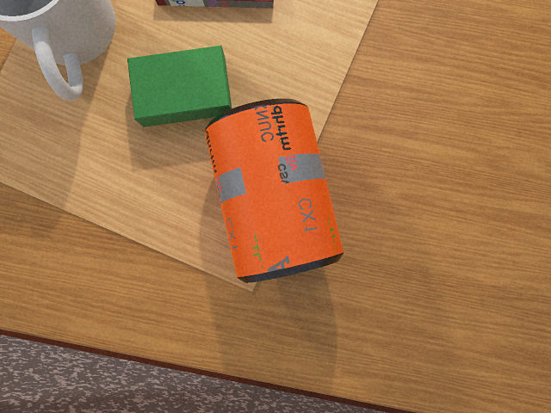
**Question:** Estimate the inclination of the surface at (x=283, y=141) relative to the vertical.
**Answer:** 70°.

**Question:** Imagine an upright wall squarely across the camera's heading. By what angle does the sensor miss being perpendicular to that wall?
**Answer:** 4°.

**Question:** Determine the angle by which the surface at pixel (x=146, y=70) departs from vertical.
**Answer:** 90°.

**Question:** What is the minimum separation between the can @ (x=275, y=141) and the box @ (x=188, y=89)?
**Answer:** 1.5 cm.

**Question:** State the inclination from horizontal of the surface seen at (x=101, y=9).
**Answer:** 88°.

